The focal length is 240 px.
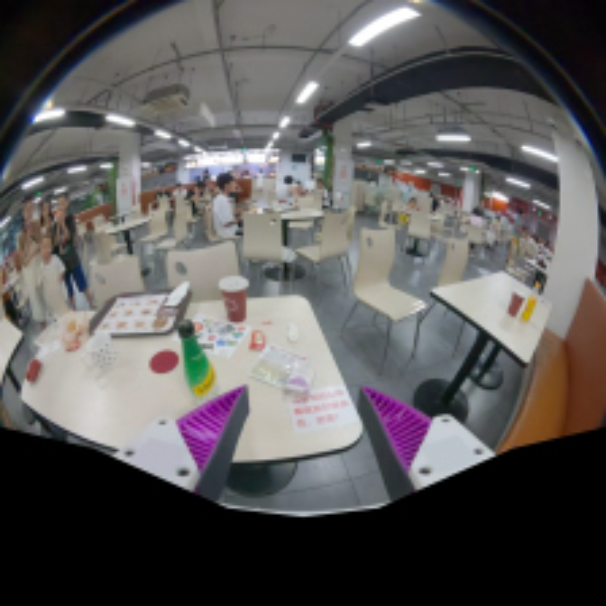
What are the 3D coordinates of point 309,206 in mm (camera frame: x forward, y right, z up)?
(3256, 76, 1379)

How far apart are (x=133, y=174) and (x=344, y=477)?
25.834ft

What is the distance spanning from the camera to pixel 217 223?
248.5 cm

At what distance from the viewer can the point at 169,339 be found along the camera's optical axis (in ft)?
2.053

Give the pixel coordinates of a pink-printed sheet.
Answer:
(312, 407)

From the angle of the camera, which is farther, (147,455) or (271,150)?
(271,150)

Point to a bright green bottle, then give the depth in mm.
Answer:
(198, 366), 437 mm

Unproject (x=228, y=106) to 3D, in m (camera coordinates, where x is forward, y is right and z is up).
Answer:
(4.171, -1.934, 4.964)

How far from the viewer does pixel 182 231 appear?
2.589 metres

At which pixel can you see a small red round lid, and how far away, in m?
(166, 361), 0.545 m

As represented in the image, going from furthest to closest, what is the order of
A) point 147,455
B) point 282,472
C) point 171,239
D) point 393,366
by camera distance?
point 171,239, point 393,366, point 282,472, point 147,455

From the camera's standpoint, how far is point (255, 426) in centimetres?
42.1

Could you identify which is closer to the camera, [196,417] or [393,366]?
[196,417]

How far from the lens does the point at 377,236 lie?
58.73 inches

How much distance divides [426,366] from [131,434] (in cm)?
182.2

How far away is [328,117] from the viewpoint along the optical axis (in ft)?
15.756

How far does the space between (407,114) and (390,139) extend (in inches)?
86.61

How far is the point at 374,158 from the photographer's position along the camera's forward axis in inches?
284.05

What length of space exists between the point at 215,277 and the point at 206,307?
29.5 cm

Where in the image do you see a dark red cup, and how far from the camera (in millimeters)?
[236, 296], 671 millimeters

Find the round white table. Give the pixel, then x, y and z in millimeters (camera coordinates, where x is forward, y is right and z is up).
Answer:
[269,415], at (448, -73, -236)

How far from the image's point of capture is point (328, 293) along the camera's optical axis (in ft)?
8.328
